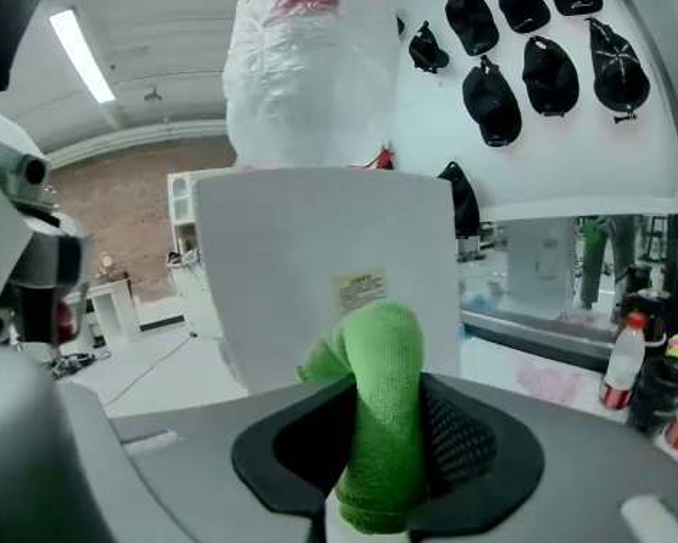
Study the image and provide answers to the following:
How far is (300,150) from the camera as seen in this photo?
242mm

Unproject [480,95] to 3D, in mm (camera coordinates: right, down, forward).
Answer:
(342, -467, 393)

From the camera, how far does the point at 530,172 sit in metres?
0.403

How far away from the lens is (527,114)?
355 mm

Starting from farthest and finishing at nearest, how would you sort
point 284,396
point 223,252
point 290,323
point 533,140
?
point 533,140, point 290,323, point 223,252, point 284,396

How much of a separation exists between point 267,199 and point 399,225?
0.124 m

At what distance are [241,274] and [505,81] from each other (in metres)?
0.750

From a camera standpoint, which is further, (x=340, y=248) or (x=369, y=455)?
(x=340, y=248)

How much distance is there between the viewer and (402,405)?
0.086 m

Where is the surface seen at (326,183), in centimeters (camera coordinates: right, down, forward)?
(-1.2, -7.1, 17.1)

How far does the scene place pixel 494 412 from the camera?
53mm

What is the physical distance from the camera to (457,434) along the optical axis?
0.063 meters

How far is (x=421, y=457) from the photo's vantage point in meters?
0.080

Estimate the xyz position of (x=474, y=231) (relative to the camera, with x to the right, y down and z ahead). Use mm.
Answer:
(431, -132, 605)

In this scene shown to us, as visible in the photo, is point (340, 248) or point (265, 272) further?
point (340, 248)

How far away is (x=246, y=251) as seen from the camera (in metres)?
0.152

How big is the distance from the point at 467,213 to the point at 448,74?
1.687 feet

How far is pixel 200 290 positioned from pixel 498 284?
2843 mm

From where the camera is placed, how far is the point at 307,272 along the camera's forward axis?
0.172m

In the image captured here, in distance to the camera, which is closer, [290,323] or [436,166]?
[290,323]

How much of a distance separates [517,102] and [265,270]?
0.706m

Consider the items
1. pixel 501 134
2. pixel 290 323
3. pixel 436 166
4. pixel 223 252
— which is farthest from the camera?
pixel 436 166

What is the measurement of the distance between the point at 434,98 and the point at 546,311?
2.858 ft
